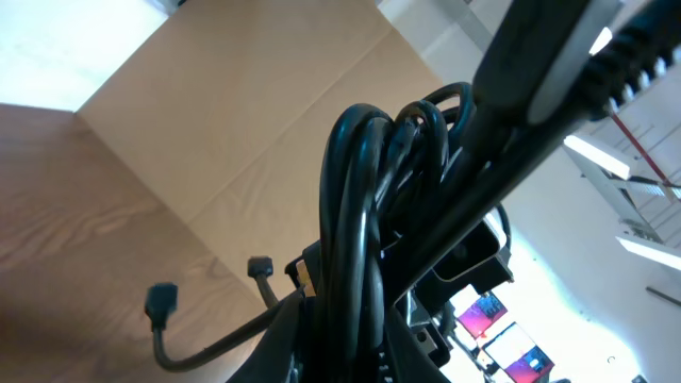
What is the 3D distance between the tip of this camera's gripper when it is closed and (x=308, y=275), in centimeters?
13.2

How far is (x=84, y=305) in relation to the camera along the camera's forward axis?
543 mm

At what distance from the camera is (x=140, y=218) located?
0.819 meters

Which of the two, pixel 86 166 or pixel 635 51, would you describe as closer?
pixel 635 51

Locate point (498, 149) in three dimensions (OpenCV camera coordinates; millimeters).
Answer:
(38, -10, 85)

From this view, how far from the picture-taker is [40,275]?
0.522m

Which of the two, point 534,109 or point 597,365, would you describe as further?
point 597,365

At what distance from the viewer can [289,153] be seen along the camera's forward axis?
36.92 inches

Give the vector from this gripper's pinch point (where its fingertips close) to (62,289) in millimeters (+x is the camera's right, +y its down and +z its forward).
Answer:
(-436, 119, 436)

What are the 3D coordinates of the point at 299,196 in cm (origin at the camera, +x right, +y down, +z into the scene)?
(-11.9, 1.2, 95.4)

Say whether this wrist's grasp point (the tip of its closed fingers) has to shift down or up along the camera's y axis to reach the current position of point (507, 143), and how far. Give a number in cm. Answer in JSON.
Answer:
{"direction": "up", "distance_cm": 4.6}

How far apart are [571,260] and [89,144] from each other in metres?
4.307

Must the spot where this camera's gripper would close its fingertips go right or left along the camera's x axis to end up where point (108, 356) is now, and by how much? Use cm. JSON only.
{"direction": "left", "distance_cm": 35.3}

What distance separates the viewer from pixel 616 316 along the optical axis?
3782 millimetres

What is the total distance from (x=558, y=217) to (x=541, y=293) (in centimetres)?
84.5

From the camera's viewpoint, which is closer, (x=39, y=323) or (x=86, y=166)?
(x=39, y=323)

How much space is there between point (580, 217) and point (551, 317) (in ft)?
3.744

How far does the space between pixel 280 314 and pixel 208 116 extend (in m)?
0.940

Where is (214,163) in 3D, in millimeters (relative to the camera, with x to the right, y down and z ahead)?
(-350, -78, 939)

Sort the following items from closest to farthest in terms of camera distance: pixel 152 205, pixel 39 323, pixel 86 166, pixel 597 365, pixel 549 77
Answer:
1. pixel 549 77
2. pixel 39 323
3. pixel 86 166
4. pixel 152 205
5. pixel 597 365

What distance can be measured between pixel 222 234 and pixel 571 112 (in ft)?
3.202

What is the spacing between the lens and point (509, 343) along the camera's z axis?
2871 millimetres

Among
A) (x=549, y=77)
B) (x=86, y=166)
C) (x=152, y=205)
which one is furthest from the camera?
(x=152, y=205)

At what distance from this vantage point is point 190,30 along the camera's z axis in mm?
891

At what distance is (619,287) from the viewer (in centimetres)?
374.6

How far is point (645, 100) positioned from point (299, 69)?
3358 mm

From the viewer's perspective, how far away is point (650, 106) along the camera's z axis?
2.890m
